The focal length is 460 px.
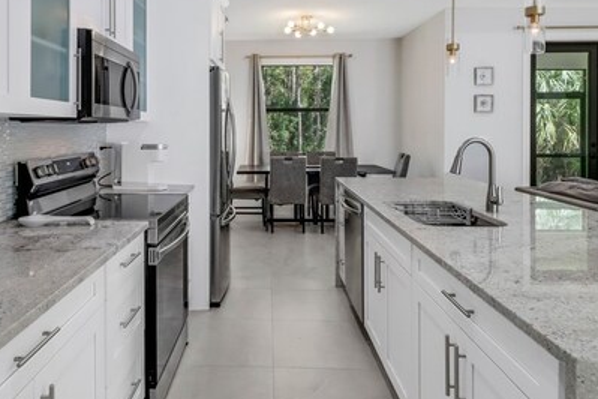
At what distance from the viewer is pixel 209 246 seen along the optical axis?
131 inches

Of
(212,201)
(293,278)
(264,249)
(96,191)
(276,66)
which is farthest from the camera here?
(276,66)

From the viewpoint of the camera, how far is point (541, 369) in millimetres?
1017

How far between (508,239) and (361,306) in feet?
4.44

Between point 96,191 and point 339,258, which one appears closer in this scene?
point 96,191

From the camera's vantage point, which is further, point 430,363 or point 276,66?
point 276,66

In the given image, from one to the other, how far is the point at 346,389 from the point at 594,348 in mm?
1676

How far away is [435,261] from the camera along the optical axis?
1.58m

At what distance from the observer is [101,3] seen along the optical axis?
212 cm

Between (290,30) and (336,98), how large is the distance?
1646 mm

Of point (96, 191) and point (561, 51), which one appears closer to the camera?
point (96, 191)

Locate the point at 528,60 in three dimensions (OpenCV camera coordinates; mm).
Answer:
(2600, -1607, 5431)

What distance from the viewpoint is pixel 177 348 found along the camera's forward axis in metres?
2.50

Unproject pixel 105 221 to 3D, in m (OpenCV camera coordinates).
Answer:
(-0.82, 0.09, 1.89)

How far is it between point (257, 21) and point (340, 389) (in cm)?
456

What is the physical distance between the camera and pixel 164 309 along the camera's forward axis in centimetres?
215

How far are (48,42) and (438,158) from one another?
15.7 feet

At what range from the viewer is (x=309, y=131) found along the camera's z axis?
7159mm

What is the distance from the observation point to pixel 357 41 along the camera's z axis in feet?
22.8

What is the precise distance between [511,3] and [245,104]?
3670mm

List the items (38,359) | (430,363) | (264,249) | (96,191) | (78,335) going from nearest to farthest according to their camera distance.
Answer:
(38,359) < (78,335) < (430,363) < (96,191) < (264,249)

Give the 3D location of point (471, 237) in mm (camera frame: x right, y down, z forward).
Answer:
(607, 128, 1742)

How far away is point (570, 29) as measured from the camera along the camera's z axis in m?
5.40
